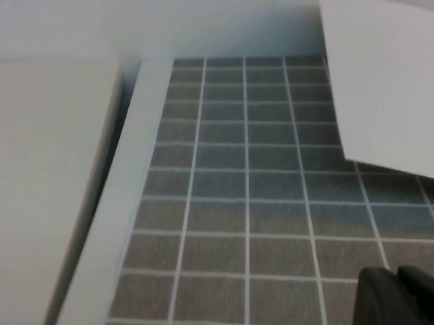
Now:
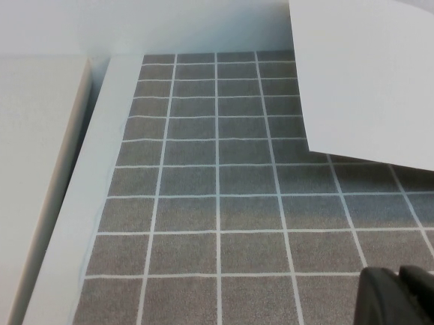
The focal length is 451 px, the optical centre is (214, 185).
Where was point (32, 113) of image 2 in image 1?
[71, 113]
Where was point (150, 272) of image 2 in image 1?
[182, 270]
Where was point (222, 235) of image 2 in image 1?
[251, 238]
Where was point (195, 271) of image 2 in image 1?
[224, 271]
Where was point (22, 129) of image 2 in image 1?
[61, 127]
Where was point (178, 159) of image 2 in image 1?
[209, 163]
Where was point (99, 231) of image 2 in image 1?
[134, 228]
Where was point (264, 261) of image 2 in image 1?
[291, 265]
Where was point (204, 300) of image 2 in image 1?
[233, 299]
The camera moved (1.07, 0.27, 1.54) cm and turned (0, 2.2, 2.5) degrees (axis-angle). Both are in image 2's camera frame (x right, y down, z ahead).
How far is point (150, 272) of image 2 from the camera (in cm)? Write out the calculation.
Match in image 1: (182, 270)
Lens distortion: small
With the camera's turn undone = (182, 270) rotated by (0, -2.2, -2.5) degrees = (168, 272)
Parallax in x = 168 - 150 = 18 px
Pixels from centre = 168 - 214 = -46 px
Depth = (focal length * move right - pixels from centre * move ahead) / parallax = (451 * 1.07 - (-46) * 1.54) / 18 = (482.57 - (-70.84)) / 18 = 553.41 / 18 = 30.7 cm
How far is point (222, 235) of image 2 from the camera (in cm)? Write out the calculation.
Match in image 1: (251, 238)
Lens distortion: small
With the camera's turn undone = (251, 238) rotated by (0, -2.2, -2.5) degrees = (236, 237)
Parallax in x = 236 - 222 = 14 px
Pixels from centre = 236 - 214 = 22 px
Depth = (focal length * move right - pixels from centre * move ahead) / parallax = (451 * 1.07 - 22 * 1.54) / 14 = (482.57 - 33.88) / 14 = 448.69 / 14 = 32.0 cm
